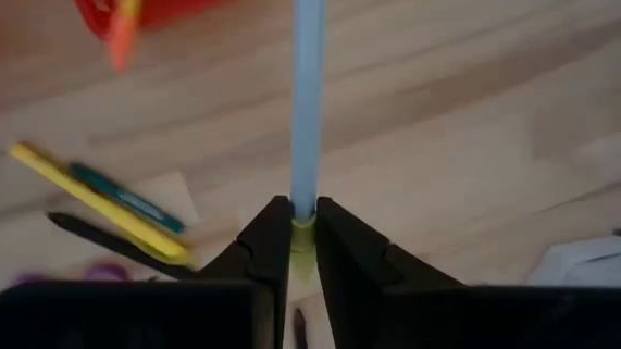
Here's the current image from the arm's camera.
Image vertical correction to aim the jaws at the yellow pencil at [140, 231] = down
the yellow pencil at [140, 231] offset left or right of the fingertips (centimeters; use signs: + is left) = 10.3
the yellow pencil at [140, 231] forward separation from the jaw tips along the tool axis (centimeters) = 11.3
